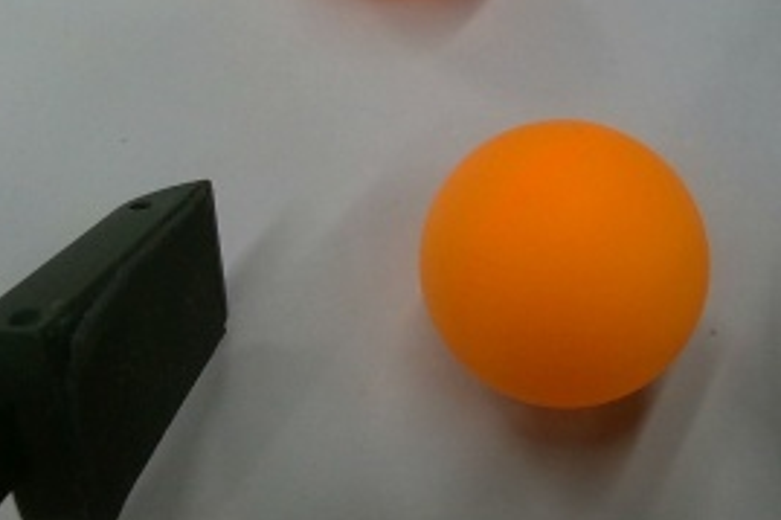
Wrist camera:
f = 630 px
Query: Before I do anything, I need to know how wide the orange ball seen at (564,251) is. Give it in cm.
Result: 3.8
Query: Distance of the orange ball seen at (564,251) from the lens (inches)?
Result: 3.0
